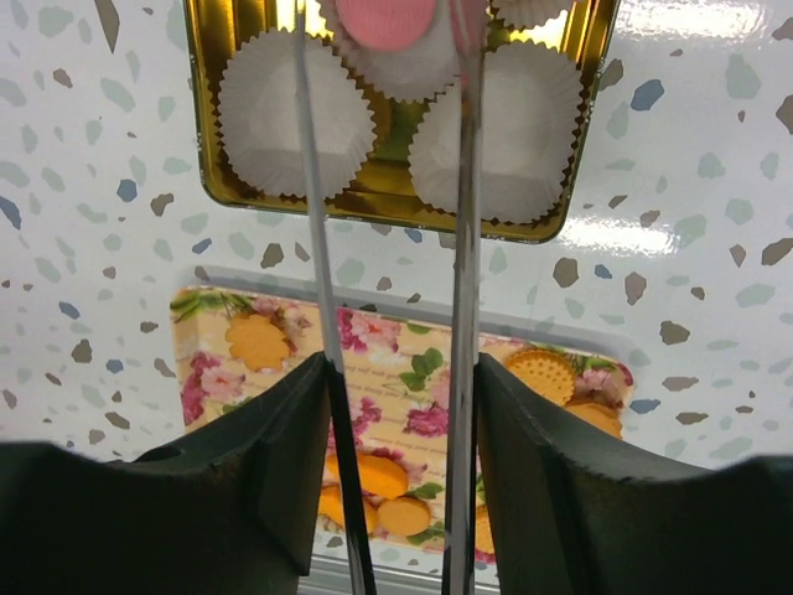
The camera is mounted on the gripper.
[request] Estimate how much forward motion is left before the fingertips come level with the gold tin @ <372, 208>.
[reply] 10.3 centimetres forward.
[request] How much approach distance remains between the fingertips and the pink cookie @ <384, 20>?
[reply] The pink cookie @ <384, 20>: 15.3 centimetres.
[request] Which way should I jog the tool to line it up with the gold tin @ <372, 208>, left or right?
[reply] It's left for the gold tin @ <372, 208>.
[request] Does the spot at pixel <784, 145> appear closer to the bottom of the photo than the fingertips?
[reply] No.
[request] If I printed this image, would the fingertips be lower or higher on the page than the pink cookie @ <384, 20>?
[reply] The fingertips are lower in the image.
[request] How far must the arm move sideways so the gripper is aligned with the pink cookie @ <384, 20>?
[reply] 0.8 centimetres to the left to line up with the pink cookie @ <384, 20>.
